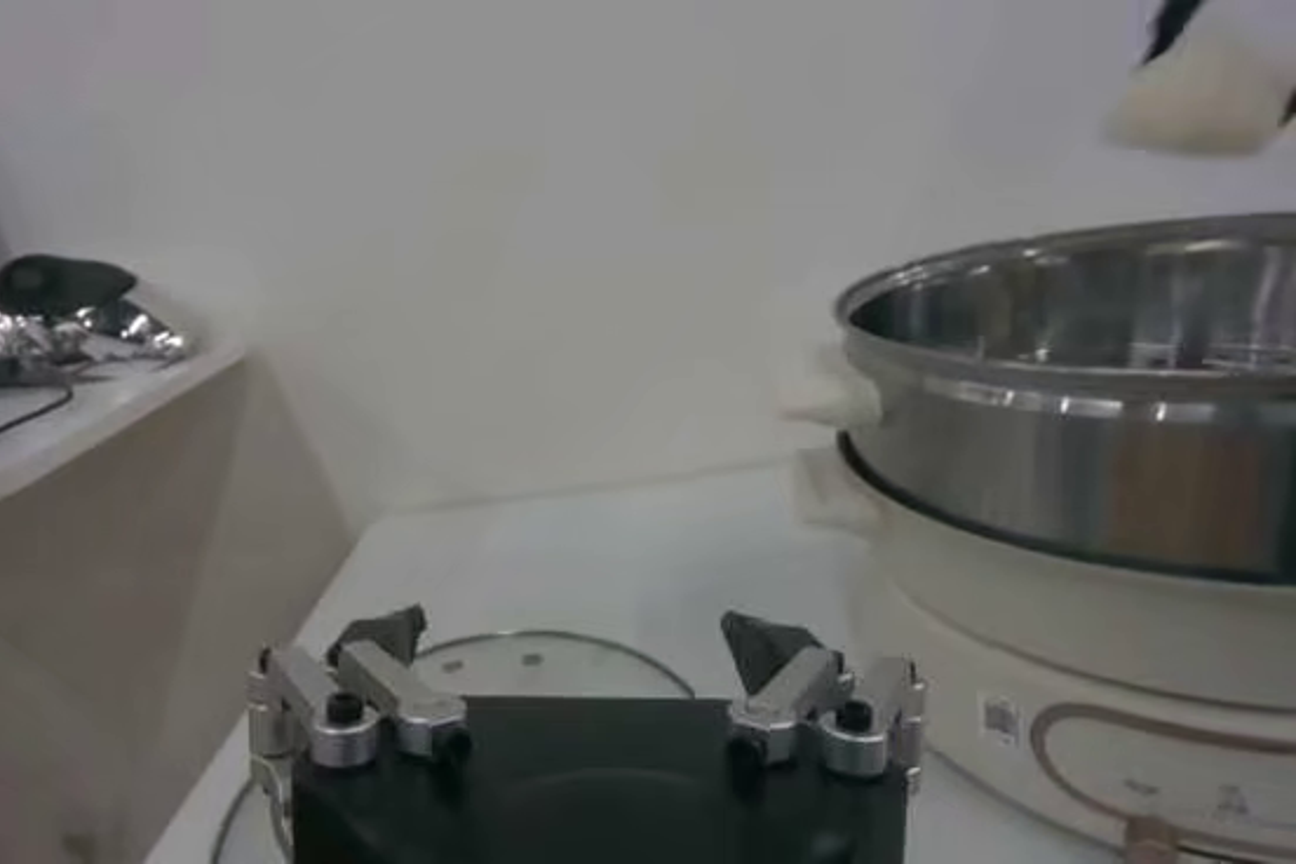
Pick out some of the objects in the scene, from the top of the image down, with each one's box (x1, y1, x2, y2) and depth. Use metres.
1. metal steamer pot: [826, 214, 1296, 585], 0.252 m
2. white electric cooker: [794, 448, 1296, 862], 0.302 m
3. white electric cooker: [148, 463, 1118, 864], 0.617 m

